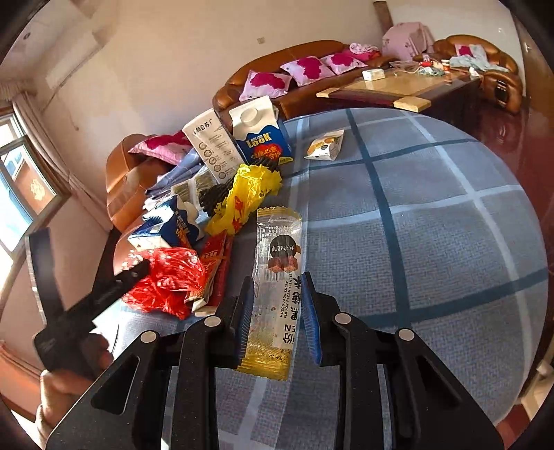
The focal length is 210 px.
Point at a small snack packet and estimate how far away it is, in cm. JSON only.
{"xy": [325, 147], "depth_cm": 27.3}
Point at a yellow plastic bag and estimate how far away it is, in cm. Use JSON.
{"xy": [246, 197], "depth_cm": 23.6}
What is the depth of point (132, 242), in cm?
22.0
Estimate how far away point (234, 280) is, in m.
0.208
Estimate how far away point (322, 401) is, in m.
0.100
